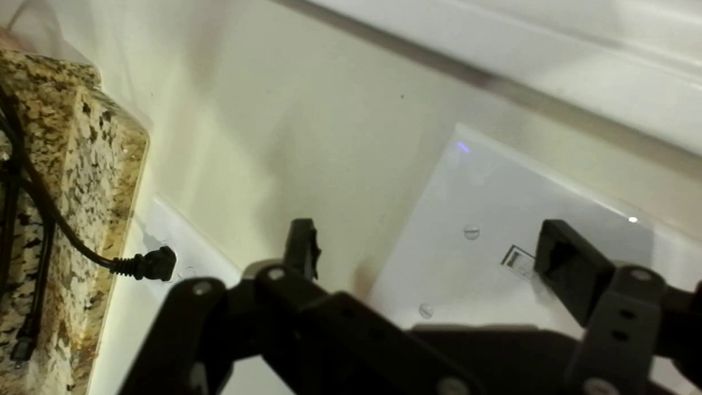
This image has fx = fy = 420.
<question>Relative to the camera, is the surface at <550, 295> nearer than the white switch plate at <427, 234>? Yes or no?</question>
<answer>yes</answer>
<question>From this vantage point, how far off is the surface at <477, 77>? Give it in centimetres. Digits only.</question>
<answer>18.7</answer>
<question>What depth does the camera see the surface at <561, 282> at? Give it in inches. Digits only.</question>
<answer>5.6</answer>
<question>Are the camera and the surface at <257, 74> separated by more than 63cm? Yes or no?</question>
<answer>no</answer>
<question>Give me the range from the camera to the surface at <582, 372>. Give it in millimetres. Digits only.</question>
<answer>72</answer>
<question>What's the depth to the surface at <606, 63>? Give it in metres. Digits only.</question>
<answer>0.147</answer>
